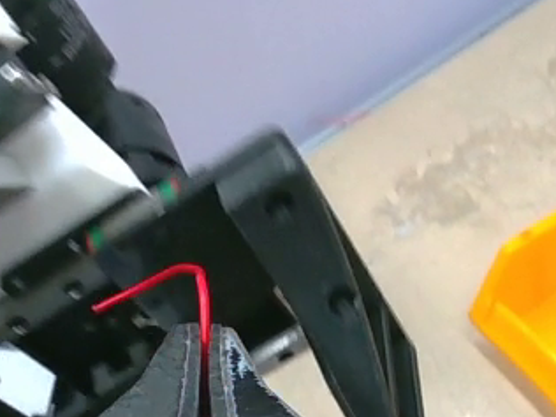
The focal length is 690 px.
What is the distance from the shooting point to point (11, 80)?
15.7cm

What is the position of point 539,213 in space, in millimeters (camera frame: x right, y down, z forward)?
(214, 5, 594)

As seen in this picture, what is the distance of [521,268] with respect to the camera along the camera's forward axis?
19.58 inches

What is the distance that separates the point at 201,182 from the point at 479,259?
0.448m

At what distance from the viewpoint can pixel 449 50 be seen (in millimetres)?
802

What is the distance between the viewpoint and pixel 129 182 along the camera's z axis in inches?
7.27

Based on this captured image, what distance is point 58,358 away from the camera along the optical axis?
211 millimetres

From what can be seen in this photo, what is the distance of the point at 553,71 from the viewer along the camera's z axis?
27.57 inches

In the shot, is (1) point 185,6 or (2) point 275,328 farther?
(1) point 185,6

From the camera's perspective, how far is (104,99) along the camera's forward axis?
0.248 m

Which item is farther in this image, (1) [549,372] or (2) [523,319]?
(2) [523,319]

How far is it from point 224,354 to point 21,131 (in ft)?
0.271

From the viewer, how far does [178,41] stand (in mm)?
673

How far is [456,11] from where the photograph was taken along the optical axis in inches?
32.16

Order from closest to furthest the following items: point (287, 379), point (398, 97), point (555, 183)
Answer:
1. point (287, 379)
2. point (555, 183)
3. point (398, 97)

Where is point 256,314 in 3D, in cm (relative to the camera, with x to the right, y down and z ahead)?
(-0.7, 3.2, 20.9)

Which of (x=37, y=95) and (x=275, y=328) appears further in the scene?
(x=275, y=328)

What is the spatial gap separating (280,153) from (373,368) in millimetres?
61

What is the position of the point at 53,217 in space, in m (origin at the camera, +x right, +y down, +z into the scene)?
(-0.060, 0.002, 0.180)

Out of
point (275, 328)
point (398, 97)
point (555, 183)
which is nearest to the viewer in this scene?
point (275, 328)

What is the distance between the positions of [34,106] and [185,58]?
0.537 m

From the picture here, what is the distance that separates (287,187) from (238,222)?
0.58 inches

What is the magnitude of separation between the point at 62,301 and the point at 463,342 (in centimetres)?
40.7
